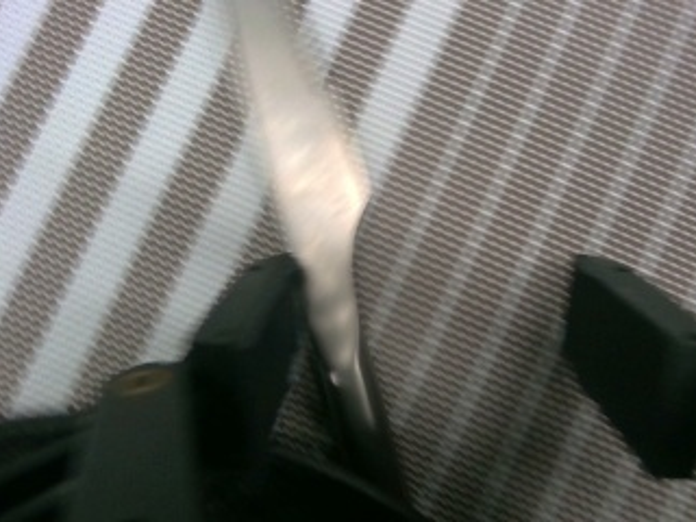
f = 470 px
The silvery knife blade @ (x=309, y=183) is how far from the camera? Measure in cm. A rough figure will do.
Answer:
12 centimeters.
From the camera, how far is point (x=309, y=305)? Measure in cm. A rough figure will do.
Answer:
10 centimeters.
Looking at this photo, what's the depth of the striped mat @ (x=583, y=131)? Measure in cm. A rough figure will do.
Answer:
12 centimeters.
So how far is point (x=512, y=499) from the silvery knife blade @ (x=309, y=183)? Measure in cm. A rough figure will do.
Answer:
10 centimeters.
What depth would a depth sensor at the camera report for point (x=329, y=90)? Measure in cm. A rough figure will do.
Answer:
13 centimeters.
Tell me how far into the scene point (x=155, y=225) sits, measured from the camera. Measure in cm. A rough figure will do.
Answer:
13 centimeters.
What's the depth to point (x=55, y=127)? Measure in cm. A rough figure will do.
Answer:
13 centimeters.
